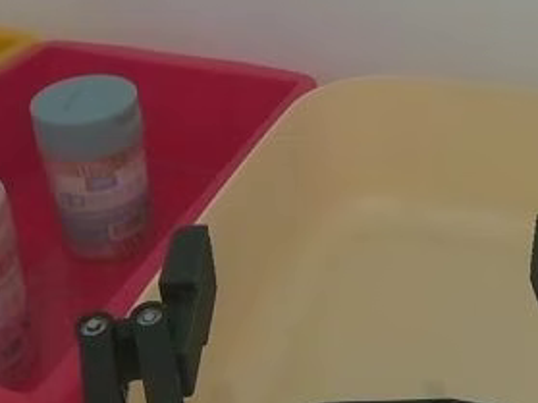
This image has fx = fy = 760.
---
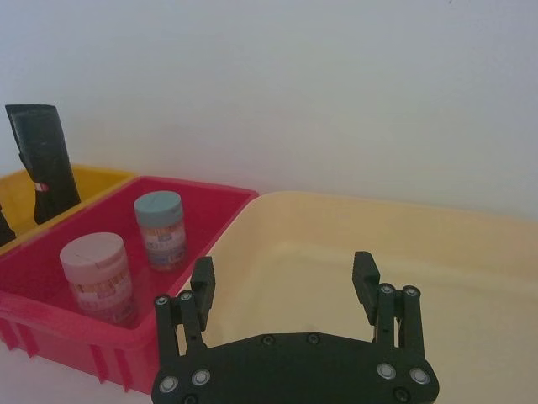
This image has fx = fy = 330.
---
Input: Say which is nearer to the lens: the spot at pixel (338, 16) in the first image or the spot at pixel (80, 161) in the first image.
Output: spot at pixel (80, 161) in the first image
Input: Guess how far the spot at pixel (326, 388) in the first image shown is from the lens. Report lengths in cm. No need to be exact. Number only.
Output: 33
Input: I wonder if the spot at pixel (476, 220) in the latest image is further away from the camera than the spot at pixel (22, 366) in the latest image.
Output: Yep.
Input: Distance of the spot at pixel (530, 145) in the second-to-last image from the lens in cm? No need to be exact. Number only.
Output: 38
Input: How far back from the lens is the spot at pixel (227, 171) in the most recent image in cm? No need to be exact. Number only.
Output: 46
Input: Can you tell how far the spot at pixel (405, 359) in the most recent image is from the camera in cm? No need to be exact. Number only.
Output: 11
